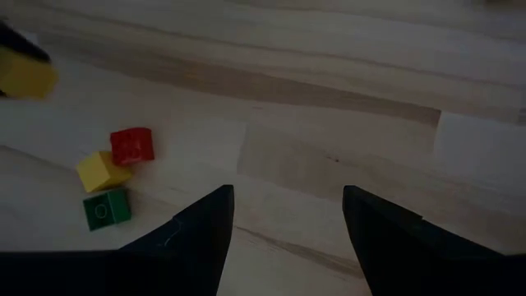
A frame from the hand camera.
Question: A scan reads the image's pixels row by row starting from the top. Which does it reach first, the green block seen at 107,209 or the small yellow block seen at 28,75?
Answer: the small yellow block

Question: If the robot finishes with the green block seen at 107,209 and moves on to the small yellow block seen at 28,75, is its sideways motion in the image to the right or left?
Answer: left

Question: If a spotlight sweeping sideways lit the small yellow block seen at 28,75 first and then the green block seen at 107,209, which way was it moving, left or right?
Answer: right

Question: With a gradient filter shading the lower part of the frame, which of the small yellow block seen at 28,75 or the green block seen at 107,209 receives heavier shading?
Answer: the green block

